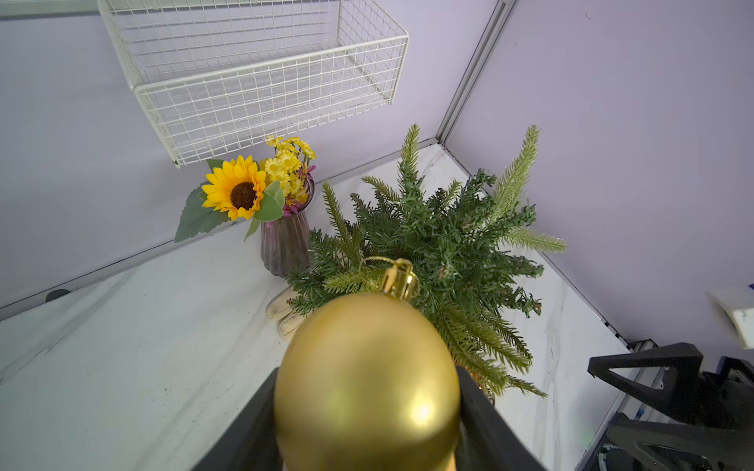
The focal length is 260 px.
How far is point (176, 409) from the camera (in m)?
0.401
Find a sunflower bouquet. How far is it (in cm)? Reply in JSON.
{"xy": [245, 189], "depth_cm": 33.0}
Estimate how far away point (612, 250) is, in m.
0.601
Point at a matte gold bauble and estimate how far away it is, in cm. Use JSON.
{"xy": [366, 383], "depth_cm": 6.4}
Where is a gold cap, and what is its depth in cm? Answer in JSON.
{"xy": [398, 280], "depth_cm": 9.0}
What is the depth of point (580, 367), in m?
0.559
